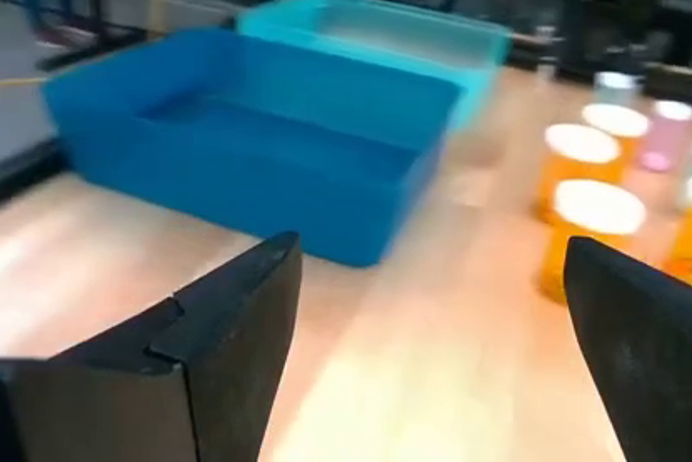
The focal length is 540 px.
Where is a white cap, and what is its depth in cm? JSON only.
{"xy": [597, 204], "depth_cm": 31.1}
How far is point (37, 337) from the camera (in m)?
0.261
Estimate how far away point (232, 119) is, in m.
0.488
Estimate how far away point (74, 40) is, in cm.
263.9
